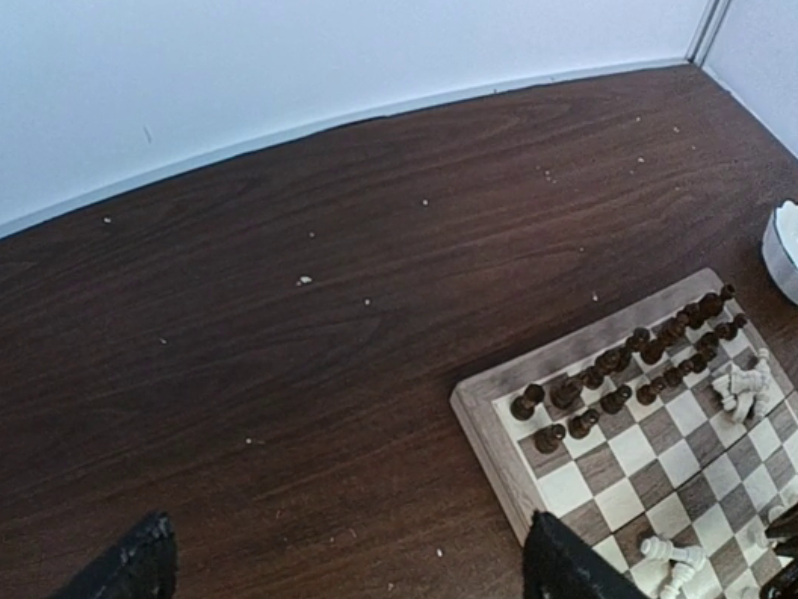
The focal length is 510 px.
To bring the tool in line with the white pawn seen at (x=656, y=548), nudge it right.
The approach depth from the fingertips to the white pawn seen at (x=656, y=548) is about 10 cm.
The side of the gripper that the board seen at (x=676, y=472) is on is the right.
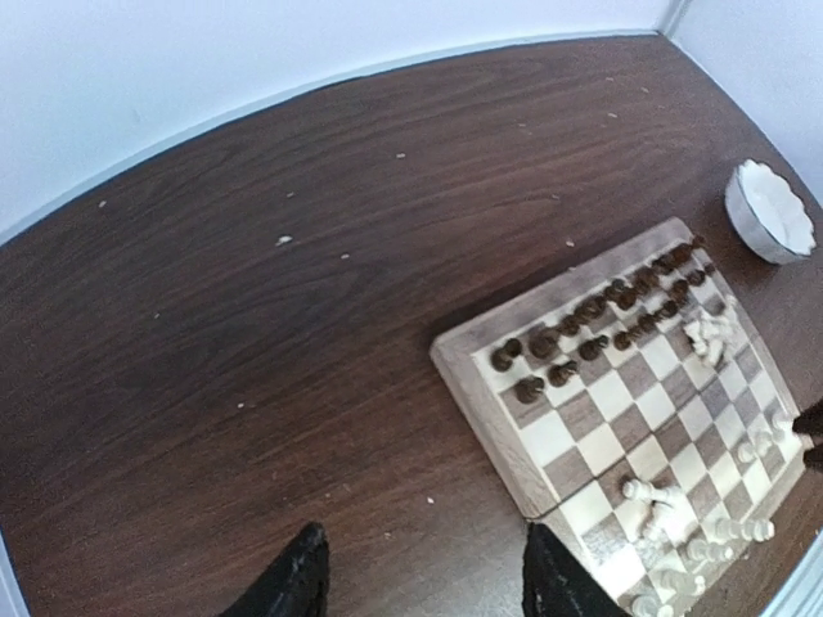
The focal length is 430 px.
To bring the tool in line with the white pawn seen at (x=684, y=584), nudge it right.
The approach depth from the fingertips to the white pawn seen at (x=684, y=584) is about 8 cm.
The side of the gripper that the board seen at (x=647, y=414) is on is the right.
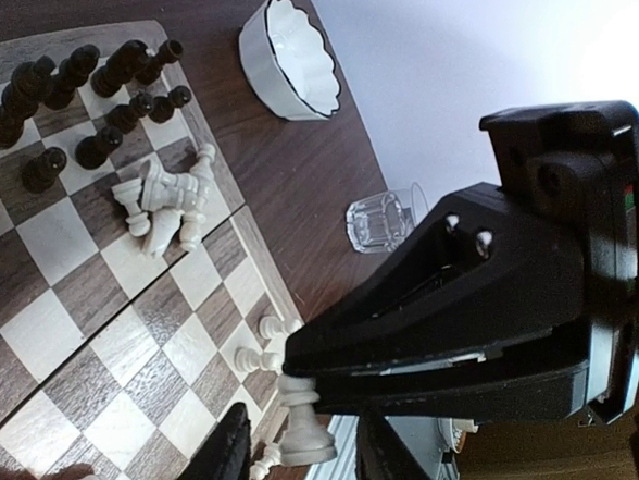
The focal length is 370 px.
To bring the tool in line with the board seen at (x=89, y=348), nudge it left.
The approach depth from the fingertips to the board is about 4 cm.
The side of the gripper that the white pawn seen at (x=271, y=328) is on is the left.
